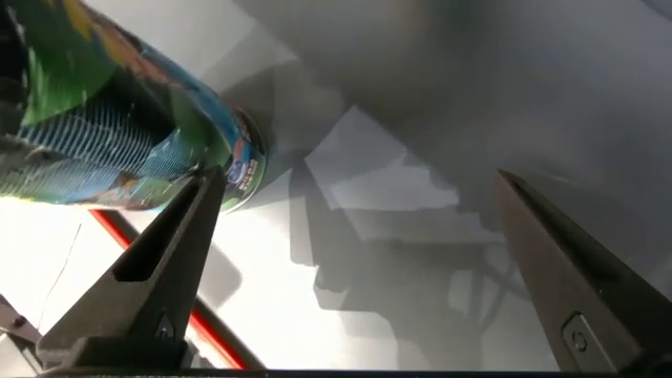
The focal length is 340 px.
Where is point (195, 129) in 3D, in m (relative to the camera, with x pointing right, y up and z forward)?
(-0.051, 0.021, 0.125)

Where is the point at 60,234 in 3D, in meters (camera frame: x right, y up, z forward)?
(-0.179, -0.031, 0.222)

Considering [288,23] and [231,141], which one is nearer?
[231,141]

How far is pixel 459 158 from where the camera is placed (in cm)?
21.2

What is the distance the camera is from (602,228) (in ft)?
0.66

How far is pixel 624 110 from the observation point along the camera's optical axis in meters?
0.21

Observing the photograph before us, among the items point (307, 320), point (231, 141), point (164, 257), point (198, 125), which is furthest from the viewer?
point (307, 320)

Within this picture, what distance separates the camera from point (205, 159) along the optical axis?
0.14 meters

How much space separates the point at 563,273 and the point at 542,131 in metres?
0.16

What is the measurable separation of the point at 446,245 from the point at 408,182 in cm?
4.4

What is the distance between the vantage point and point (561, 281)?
84mm

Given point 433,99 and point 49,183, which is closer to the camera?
point 49,183

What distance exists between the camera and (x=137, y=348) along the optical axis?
0.06 metres

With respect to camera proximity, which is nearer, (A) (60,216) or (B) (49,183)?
(B) (49,183)

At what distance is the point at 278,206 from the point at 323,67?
0.313 ft

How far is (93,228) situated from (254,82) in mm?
141

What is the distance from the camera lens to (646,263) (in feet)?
0.65

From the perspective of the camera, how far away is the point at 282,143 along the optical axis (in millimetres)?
218

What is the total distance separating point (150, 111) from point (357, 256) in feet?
0.46

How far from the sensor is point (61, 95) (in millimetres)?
76

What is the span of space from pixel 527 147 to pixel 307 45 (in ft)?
0.51

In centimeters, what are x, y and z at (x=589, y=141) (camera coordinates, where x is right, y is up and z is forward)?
(15.8, 2.9, 21.0)

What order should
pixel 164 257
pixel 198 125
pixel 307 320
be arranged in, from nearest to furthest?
pixel 164 257 → pixel 198 125 → pixel 307 320
